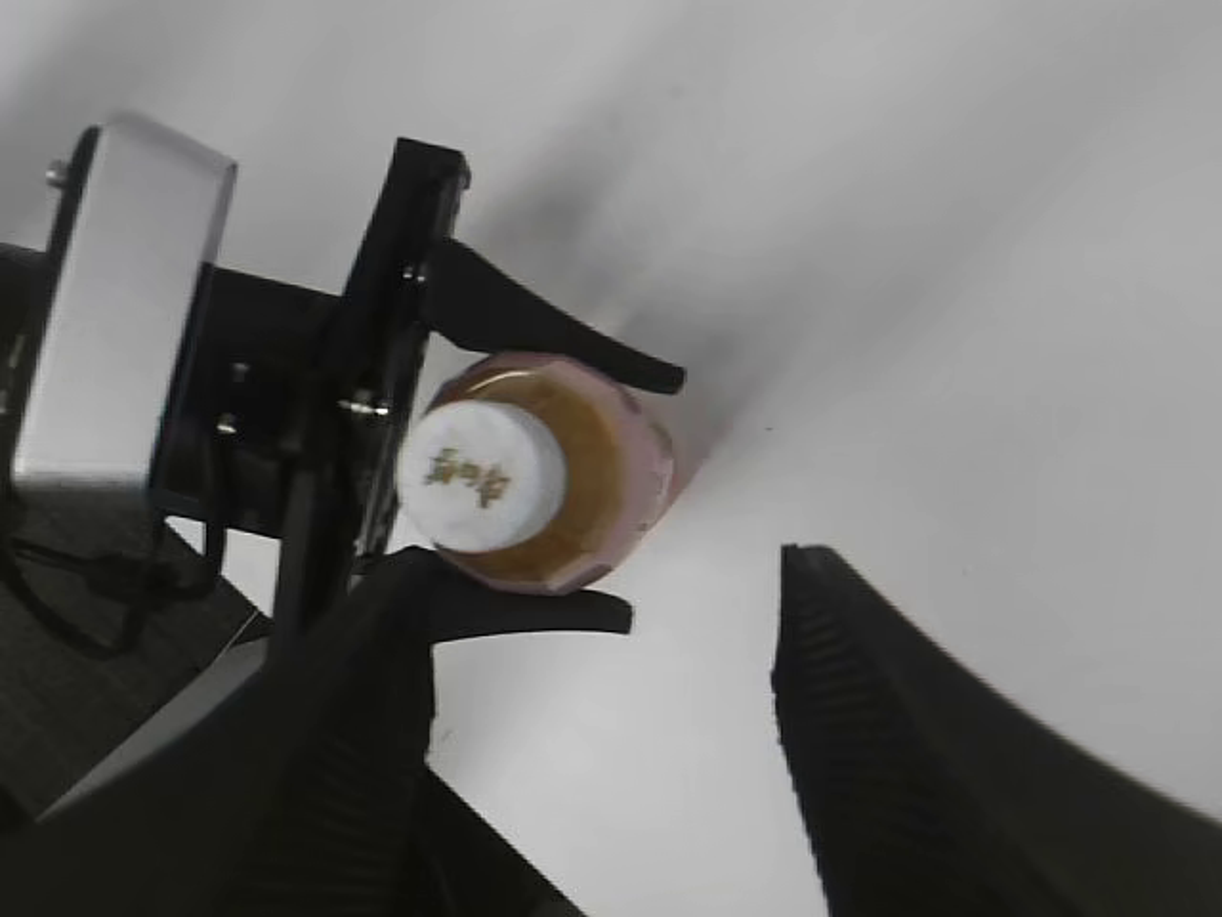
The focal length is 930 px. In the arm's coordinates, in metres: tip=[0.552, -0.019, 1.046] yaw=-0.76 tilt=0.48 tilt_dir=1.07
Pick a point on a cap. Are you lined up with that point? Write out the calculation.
Cap: at (482, 472)
Where the gripper would land: (680, 510)
Offset right in the picture ≈ -0.028 m
Offset up in the picture ≈ 0.020 m
Picture right, in the arm's axes = (cos(yaw), sin(yaw)) = (cos(-0.76), sin(-0.76)) = (0.725, -0.689)
Picture up, in the arm's axes = (-sin(yaw), cos(yaw)) = (0.689, 0.725)
Move = offset right × picture right + offset up × picture up = -0.028 × (0.725, -0.689) + 0.020 × (0.689, 0.725) = (-0.007, 0.034) m
New position = tip + move = (0.552, -0.019) + (-0.007, 0.034) = (0.545, 0.015) m
Distance to move = √((-0.007)² + 0.034²) = 0.035 m
Lined up (within 0.02 m)? 0.035 ≥ 0.02, so no
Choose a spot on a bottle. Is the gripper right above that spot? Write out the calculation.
Bottle: at (537, 472)
Where the gripper would land: (680, 510)
Offset right in the picture ≈ -0.019 m
Offset up in the picture ≈ 0.020 m
Picture right, in the arm's axes = (cos(yaw), sin(yaw)) = (cos(-0.76), sin(-0.76)) = (0.725, -0.689)
Picture up, in the arm's axes = (-sin(yaw), cos(yaw)) = (0.689, 0.725)
Move = offset right × picture right + offset up × picture up = -0.019 × (0.725, -0.689) + 0.020 × (0.689, 0.725) = (0.000, 0.028) m
New position = tip + move = (0.552, -0.019) + (0.000, 0.028) = (0.552, 0.009) m
Distance to move = √(0.000² + 0.028²) = 0.028 m
Lined up (within 0.02 m)? 0.028 ≥ 0.02, so no
